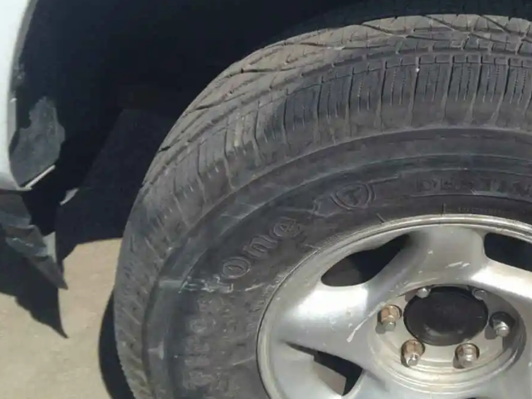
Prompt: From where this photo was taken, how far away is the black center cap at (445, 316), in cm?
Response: about 139.7 cm

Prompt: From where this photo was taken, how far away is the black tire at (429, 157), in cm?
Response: about 119.6 cm

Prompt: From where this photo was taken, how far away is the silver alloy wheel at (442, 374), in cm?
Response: about 143.8 cm

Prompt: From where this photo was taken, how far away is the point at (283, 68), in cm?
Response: about 121.5 cm

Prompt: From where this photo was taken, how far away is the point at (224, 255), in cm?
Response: about 124.2 cm

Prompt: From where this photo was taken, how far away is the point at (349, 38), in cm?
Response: about 121.6 cm

